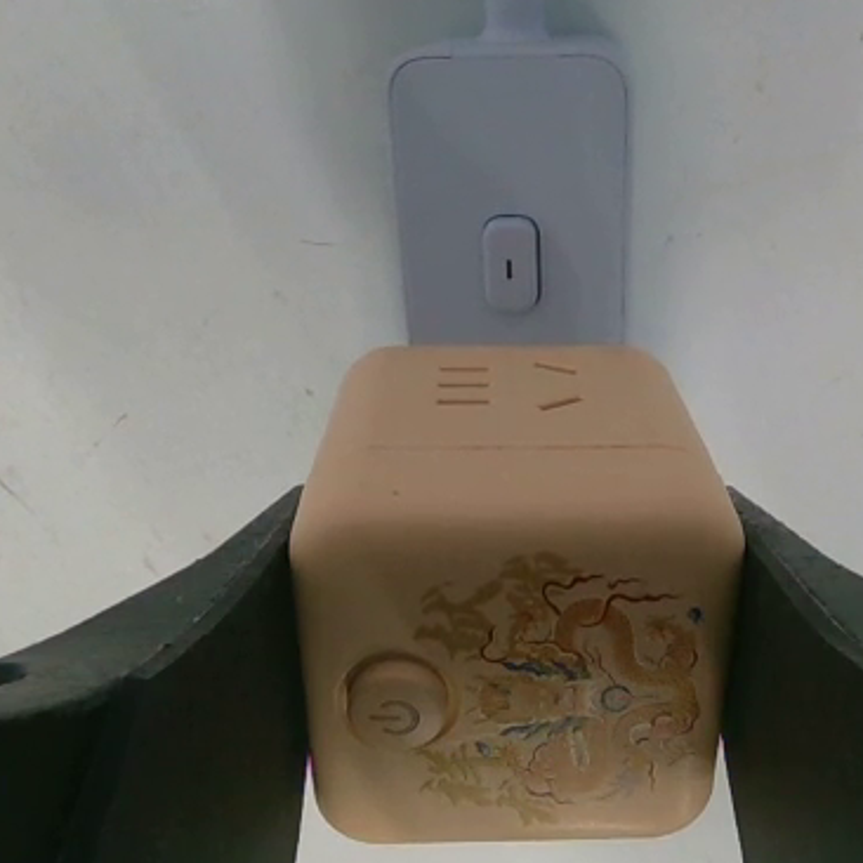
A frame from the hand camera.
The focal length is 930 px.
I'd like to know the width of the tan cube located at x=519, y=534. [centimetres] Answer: Something like 5.4 centimetres.
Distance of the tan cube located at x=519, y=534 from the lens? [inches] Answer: I'd estimate 4.3 inches.
